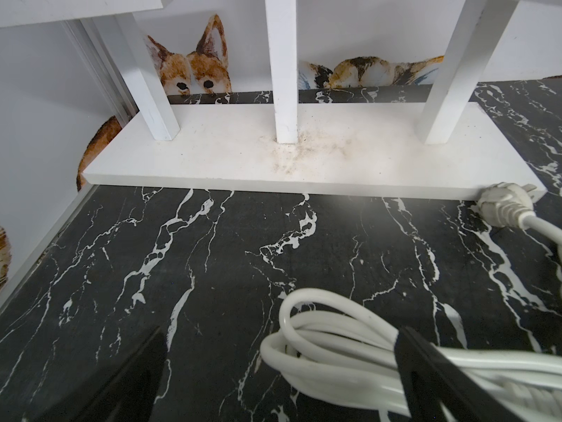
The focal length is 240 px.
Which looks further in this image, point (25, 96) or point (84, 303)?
point (25, 96)

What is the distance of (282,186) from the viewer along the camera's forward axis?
0.244 meters

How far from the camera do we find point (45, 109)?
302 millimetres

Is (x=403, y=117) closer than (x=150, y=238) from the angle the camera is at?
No

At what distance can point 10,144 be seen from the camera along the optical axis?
0.266m

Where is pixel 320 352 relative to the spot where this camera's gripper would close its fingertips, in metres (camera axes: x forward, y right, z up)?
(0.037, 0.021, -0.025)

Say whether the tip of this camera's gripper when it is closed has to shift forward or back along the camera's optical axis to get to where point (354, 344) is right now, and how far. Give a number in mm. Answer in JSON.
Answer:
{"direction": "forward", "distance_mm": 40}

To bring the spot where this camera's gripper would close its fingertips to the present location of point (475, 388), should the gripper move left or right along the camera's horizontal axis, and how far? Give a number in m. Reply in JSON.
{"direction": "right", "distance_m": 0.052}

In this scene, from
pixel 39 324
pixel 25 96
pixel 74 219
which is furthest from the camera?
pixel 25 96

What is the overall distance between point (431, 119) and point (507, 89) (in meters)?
0.244

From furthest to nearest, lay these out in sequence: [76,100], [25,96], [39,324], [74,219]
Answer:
[76,100] > [25,96] > [74,219] > [39,324]

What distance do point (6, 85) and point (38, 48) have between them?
6.8 cm

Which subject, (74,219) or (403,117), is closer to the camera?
(74,219)

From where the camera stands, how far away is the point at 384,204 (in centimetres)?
22.9

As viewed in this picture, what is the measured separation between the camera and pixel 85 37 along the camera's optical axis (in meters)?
0.349

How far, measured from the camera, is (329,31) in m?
0.351

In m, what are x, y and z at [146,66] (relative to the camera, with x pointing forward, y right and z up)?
(0.246, -0.141, 0.141)

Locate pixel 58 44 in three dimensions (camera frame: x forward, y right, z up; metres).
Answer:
(0.319, -0.302, 0.212)

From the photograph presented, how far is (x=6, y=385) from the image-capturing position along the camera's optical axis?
0.161 meters

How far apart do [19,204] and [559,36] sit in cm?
74.1

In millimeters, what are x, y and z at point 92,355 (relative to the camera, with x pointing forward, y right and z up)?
(168, -132, -95)

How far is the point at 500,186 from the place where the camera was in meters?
0.194

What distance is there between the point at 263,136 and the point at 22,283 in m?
0.263

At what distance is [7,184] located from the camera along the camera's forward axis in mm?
263

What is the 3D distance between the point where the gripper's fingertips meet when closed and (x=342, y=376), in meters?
0.047

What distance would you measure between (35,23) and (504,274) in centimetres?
37.9

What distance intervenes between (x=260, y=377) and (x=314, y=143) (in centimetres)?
21.8
